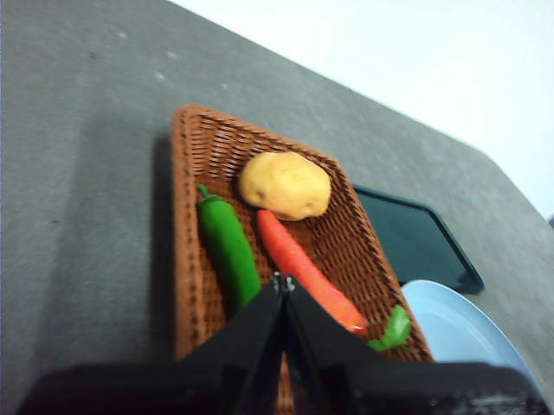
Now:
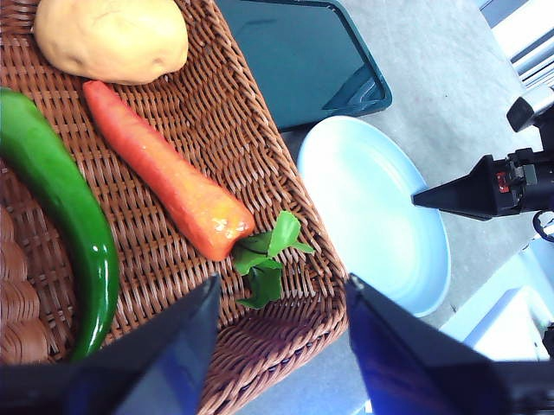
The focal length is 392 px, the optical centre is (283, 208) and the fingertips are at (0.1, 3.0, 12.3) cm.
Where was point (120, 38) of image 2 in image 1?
[292, 184]
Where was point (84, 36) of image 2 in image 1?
[271, 180]
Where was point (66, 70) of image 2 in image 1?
[250, 202]
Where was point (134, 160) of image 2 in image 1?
[282, 261]
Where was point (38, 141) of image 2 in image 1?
[233, 228]
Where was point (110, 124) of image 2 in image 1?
[272, 234]
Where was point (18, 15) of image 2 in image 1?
[227, 170]
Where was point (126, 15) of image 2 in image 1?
[299, 172]
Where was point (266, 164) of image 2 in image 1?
[378, 288]
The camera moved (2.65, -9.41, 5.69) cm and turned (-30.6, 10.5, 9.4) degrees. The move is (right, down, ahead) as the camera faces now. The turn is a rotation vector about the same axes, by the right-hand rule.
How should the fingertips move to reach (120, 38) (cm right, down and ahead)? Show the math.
In image 1: (292, 184)
Lens distortion: small
With the camera's turn undone = (292, 184) rotated by (30.6, -10.5, -9.4) degrees = (187, -54)
Shift in y = -54 - 38 = -92 px
Pixels from centre = -54 - 208 = -262 px
Depth = (focal length × move down - pixels from centre × move ahead) / shift = (392 × (-9.41) - (-262) × 5.69) / (-92) = (-3688.72 - (-1490.78)) / (-92) = -2197.94 / (-92) = 23.9 cm
Right of the camera ≈ -9.8 cm
Down from the camera ≈ -10.3 cm
From the fingertips = (right, down, depth) - fingertips = (-9.8, -10.3, 23.9) - (0.1, 3.0, 12.3) = (-9.9, -13.3, 11.6) cm
If I closed now, would that point be between the fingertips? no
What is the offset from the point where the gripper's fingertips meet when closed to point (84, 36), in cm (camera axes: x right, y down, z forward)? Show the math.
In image 1: (271, 180)
Lens distortion: small
With the camera's turn undone = (271, 180) rotated by (30.6, -10.5, -9.4) degrees = (160, -57)
Shift in y = -57 - 36 = -93 px
Pixels from centre = -57 - 208 = -265 px
Depth = (focal length × move down - pixels from centre × move ahead) / shift = (392 × (-9.41) - (-265) × 5.69) / (-93) = (-3688.72 - (-1507.85)) / (-93) = -2180.87 / (-93) = 23.5 cm
Right of the camera = (x - centre x) × depth / focal length = (84 - 283) × 23.5 / 392 = -11.9 cm
Down from the camera = (y - centre y) × depth / focal length = (36 - 208) × 23.5 / 392 = -10.3 cm
From the fingertips = (right, down, depth) - fingertips = (-11.9, -10.3, 23.5) - (0.1, 3.0, 12.3) = (-12.0, -13.3, 11.2) cm
If I closed now, would that point be between the fingertips? no
